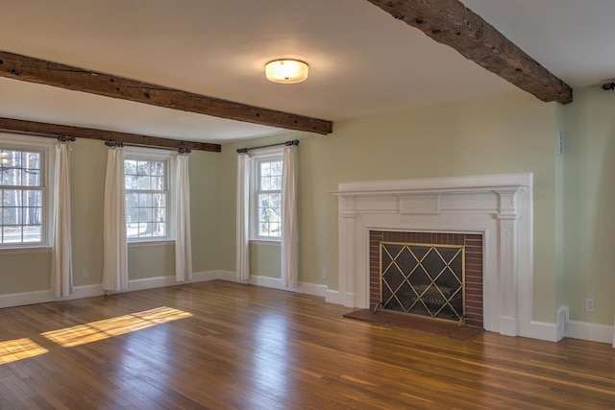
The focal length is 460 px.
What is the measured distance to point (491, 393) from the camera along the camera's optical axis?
3.01m

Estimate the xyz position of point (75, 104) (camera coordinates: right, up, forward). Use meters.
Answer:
(-2.46, 1.07, 4.85)

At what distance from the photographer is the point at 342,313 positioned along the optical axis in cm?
530

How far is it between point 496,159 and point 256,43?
2.74 metres

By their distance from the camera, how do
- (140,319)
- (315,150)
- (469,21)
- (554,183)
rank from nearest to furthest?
(469,21)
(554,183)
(140,319)
(315,150)

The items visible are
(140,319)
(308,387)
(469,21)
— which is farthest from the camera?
(140,319)

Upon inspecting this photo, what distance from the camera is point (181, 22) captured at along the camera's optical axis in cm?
276

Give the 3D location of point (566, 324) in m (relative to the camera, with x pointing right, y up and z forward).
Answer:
(2.43, -1.12, 4.30)

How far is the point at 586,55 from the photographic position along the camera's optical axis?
11.0 ft

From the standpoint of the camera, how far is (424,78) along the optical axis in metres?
3.94

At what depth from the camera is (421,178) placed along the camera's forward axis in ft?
16.8

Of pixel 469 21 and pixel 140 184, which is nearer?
pixel 469 21

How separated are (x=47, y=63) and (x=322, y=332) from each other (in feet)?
10.8

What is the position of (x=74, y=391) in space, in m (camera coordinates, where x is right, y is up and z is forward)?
(-1.58, -1.26, 3.10)

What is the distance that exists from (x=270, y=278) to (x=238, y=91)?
11.4 ft

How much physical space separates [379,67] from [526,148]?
1771mm

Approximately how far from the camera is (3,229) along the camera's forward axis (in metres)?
5.81

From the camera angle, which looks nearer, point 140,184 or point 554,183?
point 554,183

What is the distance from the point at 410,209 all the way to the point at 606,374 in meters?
2.33

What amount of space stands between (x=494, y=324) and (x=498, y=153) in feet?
5.53

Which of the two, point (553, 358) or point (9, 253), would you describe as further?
point (9, 253)

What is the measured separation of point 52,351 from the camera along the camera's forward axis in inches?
155

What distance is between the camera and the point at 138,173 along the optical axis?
23.4ft
